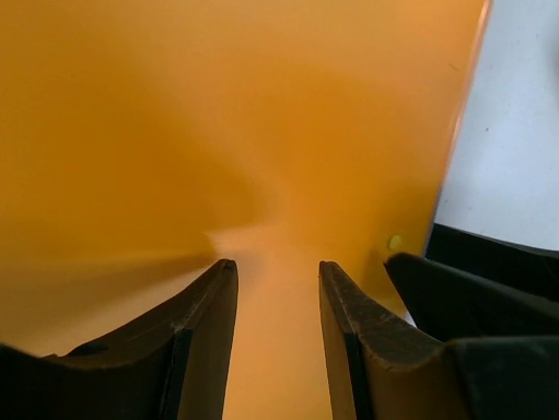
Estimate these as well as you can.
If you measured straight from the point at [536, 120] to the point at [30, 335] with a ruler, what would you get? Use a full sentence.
The point at [30, 335] lies at a distance from the point at [536, 120] of about 318 mm.
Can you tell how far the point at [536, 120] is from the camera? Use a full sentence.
From the lens, the point at [536, 120] is about 292 mm away.
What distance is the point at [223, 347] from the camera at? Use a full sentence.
In camera coordinates, the point at [223, 347] has a depth of 120 mm.
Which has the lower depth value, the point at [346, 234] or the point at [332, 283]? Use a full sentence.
From the camera's viewpoint, the closer of the point at [346, 234] and the point at [332, 283] is the point at [332, 283].
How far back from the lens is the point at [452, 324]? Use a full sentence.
The depth of the point at [452, 324] is 182 mm.
